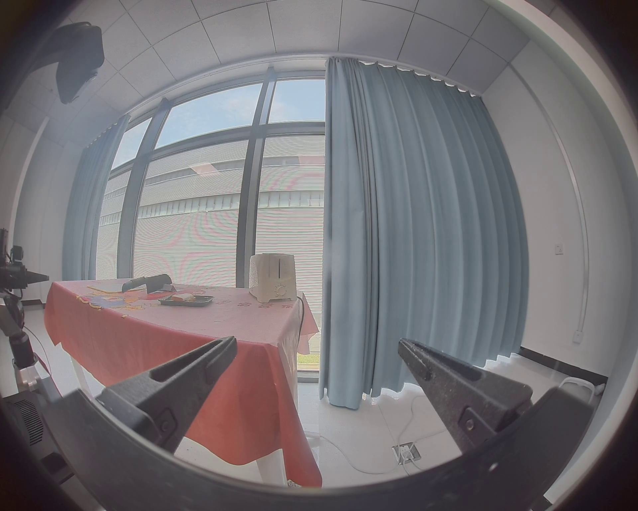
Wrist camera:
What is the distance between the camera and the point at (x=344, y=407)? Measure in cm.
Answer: 87 cm
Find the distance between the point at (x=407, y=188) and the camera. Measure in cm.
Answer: 100 cm
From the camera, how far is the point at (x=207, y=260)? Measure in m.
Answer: 1.22 m
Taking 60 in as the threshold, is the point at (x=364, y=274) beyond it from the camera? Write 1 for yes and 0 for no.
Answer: 0
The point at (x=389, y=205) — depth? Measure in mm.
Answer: 1007 mm
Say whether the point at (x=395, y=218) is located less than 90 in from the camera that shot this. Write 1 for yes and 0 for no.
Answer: 1
